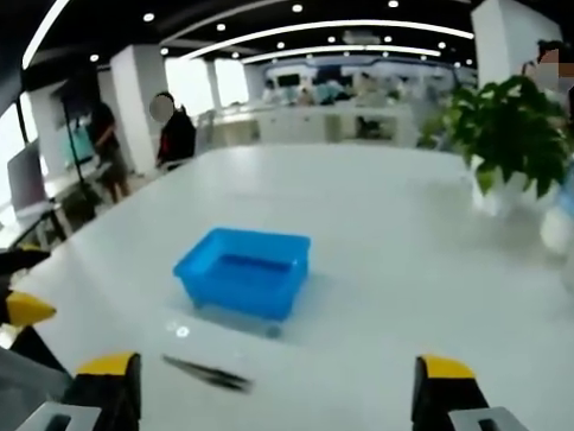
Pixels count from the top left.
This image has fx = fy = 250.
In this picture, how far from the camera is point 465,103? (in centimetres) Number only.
43.6

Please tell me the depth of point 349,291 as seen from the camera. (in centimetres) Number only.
33.4

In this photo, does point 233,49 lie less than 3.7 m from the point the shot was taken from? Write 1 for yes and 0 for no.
0

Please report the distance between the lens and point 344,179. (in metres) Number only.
0.700

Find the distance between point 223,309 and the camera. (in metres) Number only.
0.324

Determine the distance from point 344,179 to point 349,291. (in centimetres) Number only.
42.7

